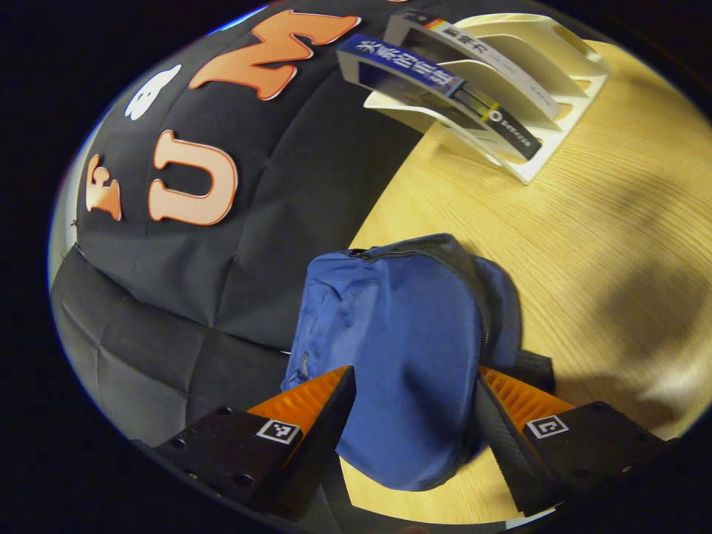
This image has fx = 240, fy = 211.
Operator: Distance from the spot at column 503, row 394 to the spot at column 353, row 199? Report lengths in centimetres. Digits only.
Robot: 66.8
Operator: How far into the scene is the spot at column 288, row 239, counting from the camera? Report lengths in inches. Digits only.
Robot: 28.9
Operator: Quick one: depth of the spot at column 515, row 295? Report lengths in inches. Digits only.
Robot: 6.4
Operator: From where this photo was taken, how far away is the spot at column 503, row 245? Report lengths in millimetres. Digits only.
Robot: 203
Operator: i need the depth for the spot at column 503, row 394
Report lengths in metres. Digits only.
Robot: 0.082
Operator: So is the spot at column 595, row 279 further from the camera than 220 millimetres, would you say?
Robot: Nope.
